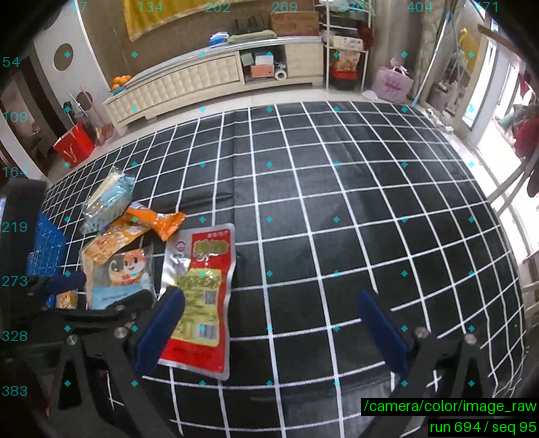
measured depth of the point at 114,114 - 111.7 centimetres
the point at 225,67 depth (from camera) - 107.8 centimetres
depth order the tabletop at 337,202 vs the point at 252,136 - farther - the point at 252,136
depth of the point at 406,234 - 19.6 centimetres
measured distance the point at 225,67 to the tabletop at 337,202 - 142.9 centimetres
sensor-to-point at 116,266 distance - 17.0 centimetres
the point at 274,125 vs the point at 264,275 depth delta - 12.0 centimetres
